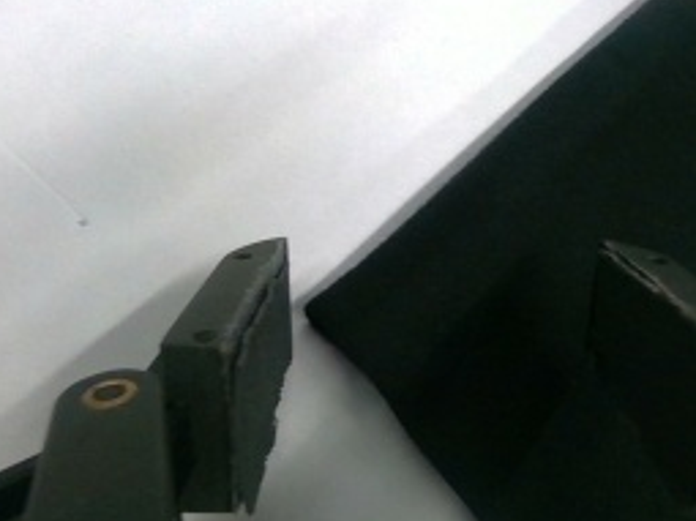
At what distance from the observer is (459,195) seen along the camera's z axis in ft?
0.415

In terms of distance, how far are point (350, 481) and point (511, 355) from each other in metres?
0.039

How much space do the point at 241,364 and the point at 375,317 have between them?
4.7 cm

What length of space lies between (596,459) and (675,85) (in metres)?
0.100

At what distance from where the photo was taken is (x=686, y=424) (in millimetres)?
70

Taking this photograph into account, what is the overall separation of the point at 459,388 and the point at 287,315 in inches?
1.44

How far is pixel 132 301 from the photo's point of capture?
0.360ft

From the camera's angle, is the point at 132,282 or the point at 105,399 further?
the point at 132,282

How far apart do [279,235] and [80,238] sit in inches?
1.42

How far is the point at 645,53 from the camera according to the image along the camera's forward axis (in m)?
0.150

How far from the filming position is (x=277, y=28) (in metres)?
0.136

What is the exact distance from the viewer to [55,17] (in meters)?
0.127

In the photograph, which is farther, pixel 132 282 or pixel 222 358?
pixel 132 282

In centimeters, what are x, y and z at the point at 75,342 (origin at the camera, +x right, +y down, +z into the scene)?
(-4.7, 1.4, 10.6)

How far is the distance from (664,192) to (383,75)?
72 mm

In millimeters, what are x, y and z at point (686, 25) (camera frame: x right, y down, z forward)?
(95, -66, 157)

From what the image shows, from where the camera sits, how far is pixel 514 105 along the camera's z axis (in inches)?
5.52

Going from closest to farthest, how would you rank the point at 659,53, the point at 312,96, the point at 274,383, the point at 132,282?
the point at 274,383, the point at 132,282, the point at 312,96, the point at 659,53

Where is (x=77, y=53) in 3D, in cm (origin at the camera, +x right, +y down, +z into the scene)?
(-5.6, -4.3, 12.5)

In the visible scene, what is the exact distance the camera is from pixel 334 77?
0.440ft

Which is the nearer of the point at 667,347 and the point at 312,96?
the point at 667,347

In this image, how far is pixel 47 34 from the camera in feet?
0.411

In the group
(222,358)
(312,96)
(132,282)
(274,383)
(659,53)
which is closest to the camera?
(222,358)
